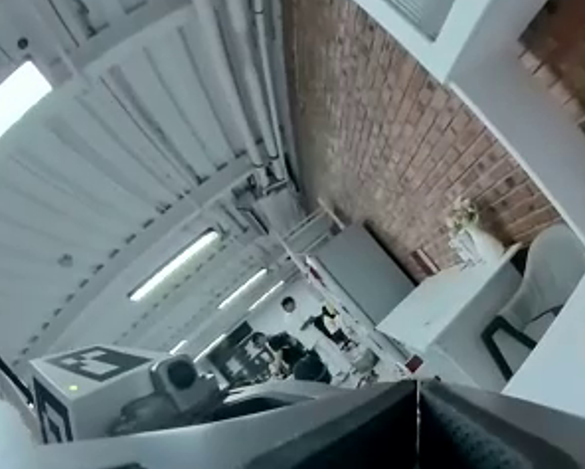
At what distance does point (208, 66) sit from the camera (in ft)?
7.236

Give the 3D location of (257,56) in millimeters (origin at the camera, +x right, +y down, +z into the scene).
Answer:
(-286, -1125, 1890)

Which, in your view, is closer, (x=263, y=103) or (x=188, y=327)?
(x=263, y=103)

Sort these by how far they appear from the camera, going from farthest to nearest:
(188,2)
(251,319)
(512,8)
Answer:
1. (251,319)
2. (188,2)
3. (512,8)

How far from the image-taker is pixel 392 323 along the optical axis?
68.19 inches

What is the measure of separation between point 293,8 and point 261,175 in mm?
1818

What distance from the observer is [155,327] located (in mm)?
4773

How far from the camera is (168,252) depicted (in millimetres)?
3788

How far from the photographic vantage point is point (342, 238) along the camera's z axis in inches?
103.87

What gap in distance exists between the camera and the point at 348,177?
234.2 cm

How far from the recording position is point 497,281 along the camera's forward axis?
0.943 meters

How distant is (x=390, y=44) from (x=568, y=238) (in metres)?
0.983

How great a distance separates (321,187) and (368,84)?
1.902m

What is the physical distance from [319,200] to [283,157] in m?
0.745

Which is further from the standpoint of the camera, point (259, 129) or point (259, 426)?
point (259, 129)

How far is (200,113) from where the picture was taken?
101.95 inches

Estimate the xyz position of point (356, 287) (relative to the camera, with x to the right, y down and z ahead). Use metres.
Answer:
(0.515, 0.448, 2.472)

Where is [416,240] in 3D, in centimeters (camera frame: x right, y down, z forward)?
(83.2, 4.0, 195.0)

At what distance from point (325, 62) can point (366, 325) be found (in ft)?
6.476

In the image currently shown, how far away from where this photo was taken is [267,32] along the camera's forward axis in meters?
1.766

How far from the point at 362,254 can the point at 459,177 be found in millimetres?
1495

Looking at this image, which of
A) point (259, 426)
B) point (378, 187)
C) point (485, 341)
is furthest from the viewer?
point (378, 187)

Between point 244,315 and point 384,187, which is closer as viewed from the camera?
point 384,187
